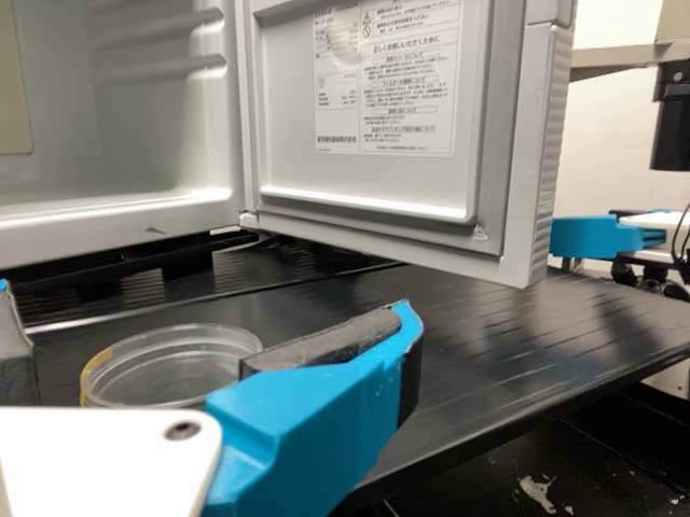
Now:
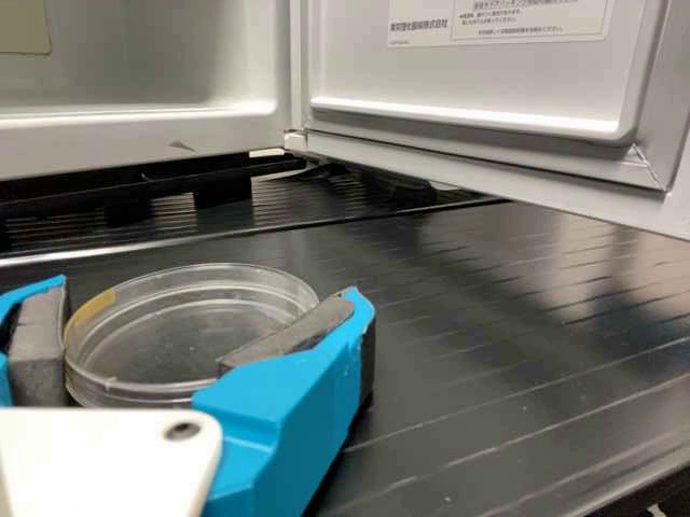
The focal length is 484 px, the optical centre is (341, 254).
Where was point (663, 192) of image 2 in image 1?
[498, 256]
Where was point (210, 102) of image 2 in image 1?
[176, 192]
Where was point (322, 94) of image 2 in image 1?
[269, 184]
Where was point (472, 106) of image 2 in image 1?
[377, 196]
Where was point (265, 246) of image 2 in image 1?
[226, 308]
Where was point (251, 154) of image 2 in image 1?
[212, 232]
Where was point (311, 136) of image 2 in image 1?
[261, 216]
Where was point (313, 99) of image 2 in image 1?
[262, 188]
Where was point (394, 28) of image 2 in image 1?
[320, 139]
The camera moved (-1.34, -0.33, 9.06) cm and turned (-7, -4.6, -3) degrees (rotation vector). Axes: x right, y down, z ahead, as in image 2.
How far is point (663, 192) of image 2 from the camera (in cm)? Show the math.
Same point in image 1: (498, 256)
Lens distortion: small
Without the rotation = (498, 256) rotated by (7, 4.6, 3) degrees = (545, 205)
Parallax in x = 545 − 663 = -118 px
Pixels from centre = 545 − 341 = 204 px
Depth = (focal length × move right − pixels from centre × move ahead) ÷ parallax = (484 × (-1.34) − 204 × 9.06) ÷ (-118) = (-648.56 − 1848.24) ÷ (-118) = -2496.8 ÷ (-118) = 21.2 cm
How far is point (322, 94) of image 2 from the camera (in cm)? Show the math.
Same point in image 1: (269, 184)
Lens distortion: small
Without the rotation = (269, 184) rotated by (7, 4.6, 3) degrees = (312, 120)
Parallax in y = 120 − 94 = 26 px
Pixels from centre = 120 − 254 = -134 px
Depth = (focal length × move down − pixels from centre × move ahead) ÷ parallax = (484 × (-0.33) − (-134) × 9.06) ÷ 26 = (-159.72 − (-1214.04)) ÷ 26 = 1054.32 ÷ 26 = 40.6 cm
